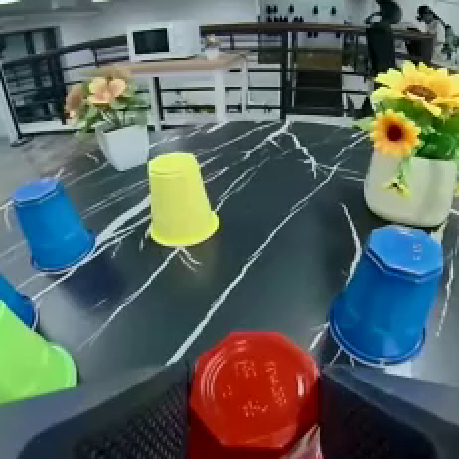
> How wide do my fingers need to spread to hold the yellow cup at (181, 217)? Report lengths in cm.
About 5.5 cm across.
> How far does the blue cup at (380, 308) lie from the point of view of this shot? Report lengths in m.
Around 0.172 m.
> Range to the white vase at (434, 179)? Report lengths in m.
Roughly 0.286 m.
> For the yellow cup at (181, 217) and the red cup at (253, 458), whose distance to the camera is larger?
The yellow cup is deeper.
